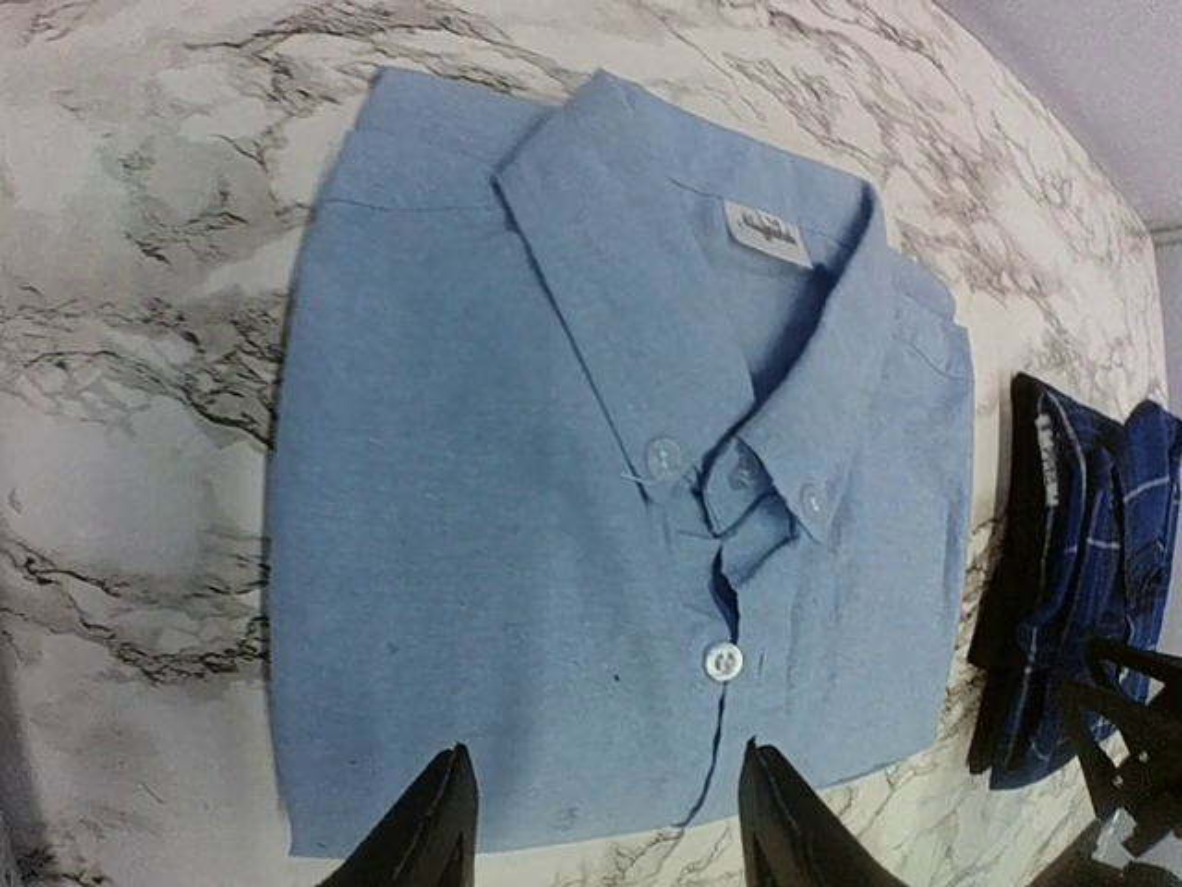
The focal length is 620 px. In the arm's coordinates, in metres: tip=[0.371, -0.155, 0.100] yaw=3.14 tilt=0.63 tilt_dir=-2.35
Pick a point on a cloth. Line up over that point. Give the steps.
Cloth: at (621, 472)
Going straight down, the gripper lands at: (496, 671)
Error right in the image ≈ 0.036 m
Error up in the image ≈ 0.048 m
Image right, in the arm's axes = (cos(yaw), sin(yaw)) = (cos(3.14), sin(3.14)) = (-1.000, 0.002)
Image up, in the arm's axes = (-sin(yaw), cos(yaw)) = (-0.002, -1.000)
Move = error right × image right + error up × image up = 0.036 × (-1.000, 0.002) + 0.048 × (-0.002, -1.000) = (-0.036, -0.048) m
New position = tip + move = (0.371, -0.155) + (-0.036, -0.048) = (0.335, -0.203) m
Length of the move = √((-0.036)² + (-0.048)²) = 0.060 m
Already lined up (within 0.02 m)? 0.060 ≥ 0.02, so no
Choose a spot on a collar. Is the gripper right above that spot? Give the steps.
Collar: at (588, 185)
Going straight down, the gripper lands at: (496, 671)
Error right in the image ≈ 0.026 m
Error up in the image ≈ 0.125 m
Image right, in the arm's axes = (cos(yaw), sin(yaw)) = (cos(3.14), sin(3.14)) = (-1.000, 0.002)
Image up, in the arm's axes = (-sin(yaw), cos(yaw)) = (-0.002, -1.000)
Move = error right × image right + error up × image up = 0.026 × (-1.000, 0.002) + 0.125 × (-0.002, -1.000) = (-0.026, -0.125) m
New position = tip + move = (0.371, -0.155) + (-0.026, -0.125) = (0.345, -0.280) m
Length of the move = √((-0.026)² + (-0.125)²) = 0.128 m
Lined up (within 0.02 m)? 0.128 ≥ 0.02, so no
